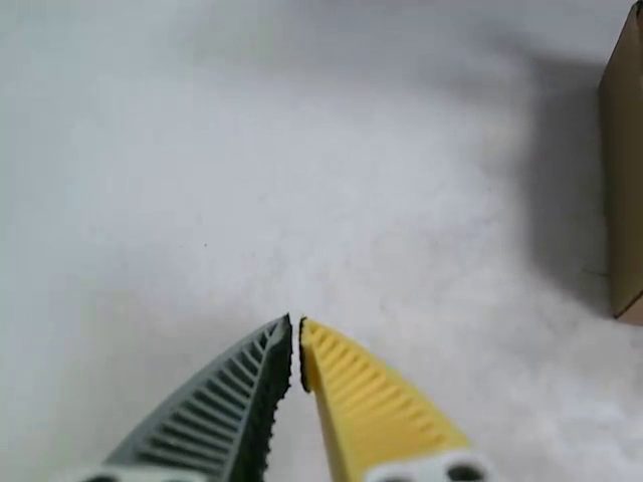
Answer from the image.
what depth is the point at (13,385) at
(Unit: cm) That's 19.3 cm.
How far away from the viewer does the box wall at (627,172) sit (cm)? Roughly 18.7 cm.
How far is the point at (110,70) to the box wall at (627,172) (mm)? About 297 mm, straight-line.
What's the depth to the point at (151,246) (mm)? The camera is 222 mm from the point at (151,246).
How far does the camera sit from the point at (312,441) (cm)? It's about 16.8 cm away.
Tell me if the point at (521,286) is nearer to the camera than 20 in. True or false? true
